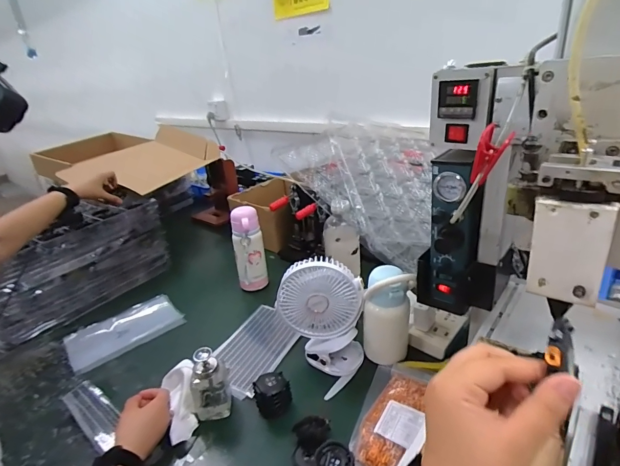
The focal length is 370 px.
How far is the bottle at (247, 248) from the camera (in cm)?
91.6
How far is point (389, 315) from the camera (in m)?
0.64
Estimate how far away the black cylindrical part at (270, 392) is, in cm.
60.9
